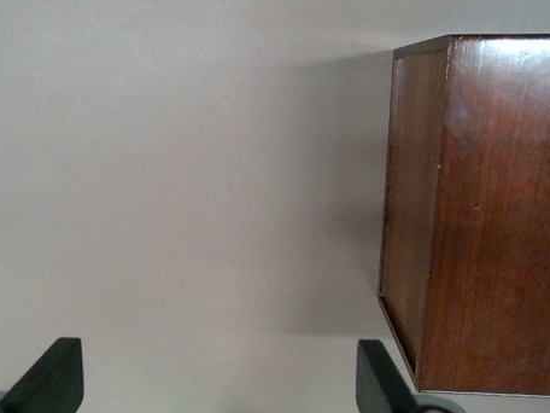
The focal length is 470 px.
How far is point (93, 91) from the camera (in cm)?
63.5
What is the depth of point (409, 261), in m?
0.511
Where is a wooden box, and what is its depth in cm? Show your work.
Location: (515, 213)
Endpoints: (504, 35), (504, 393)
Size in pixels = 393 - 35 = 358 px
Real size: about 34.0 cm
Distance = focal length * real size / size in pixels = 470 * 34.0 / 358 = 44.6 cm
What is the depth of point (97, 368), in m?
0.728
